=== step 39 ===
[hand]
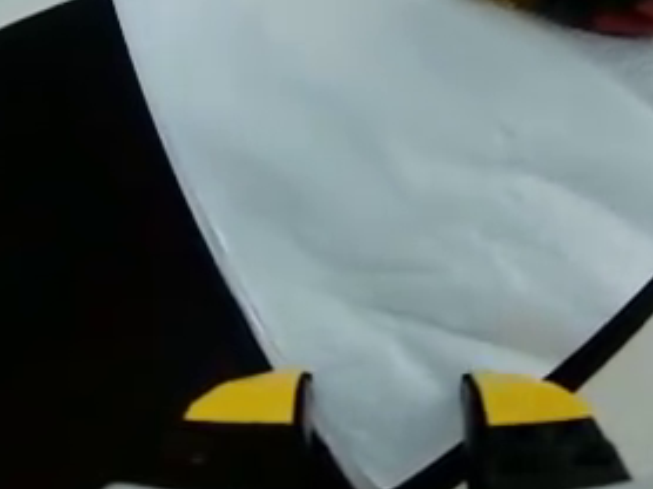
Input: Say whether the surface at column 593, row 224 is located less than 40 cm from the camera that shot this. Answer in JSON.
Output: {"estimate": true}
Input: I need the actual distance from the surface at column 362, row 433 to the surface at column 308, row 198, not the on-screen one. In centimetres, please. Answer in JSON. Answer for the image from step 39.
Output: {"estimate_cm": 8.1}
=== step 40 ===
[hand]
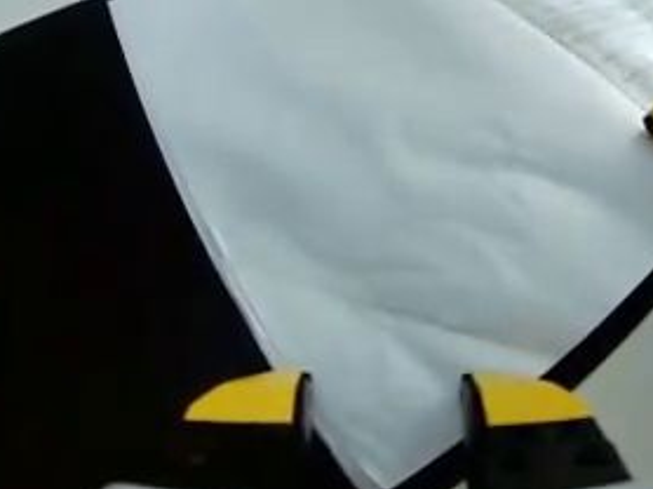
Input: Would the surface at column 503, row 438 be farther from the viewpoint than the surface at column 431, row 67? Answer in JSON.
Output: {"estimate": false}
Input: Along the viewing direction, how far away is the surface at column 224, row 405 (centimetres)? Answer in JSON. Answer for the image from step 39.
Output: {"estimate_cm": 10.1}
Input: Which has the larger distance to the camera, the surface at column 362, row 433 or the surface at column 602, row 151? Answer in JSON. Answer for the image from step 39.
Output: {"estimate": "surface at column 602, row 151"}
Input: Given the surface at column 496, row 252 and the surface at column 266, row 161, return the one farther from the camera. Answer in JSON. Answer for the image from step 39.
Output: {"estimate": "surface at column 266, row 161"}
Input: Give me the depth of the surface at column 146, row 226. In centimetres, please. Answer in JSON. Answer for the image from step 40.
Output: {"estimate_cm": 16.8}
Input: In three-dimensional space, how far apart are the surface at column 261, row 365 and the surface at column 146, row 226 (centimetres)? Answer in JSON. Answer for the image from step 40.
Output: {"estimate_cm": 6.6}
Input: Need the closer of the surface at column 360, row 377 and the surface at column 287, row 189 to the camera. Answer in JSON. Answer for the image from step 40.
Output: {"estimate": "surface at column 360, row 377"}
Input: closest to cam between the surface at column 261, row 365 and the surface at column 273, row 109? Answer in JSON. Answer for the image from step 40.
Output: {"estimate": "surface at column 261, row 365"}
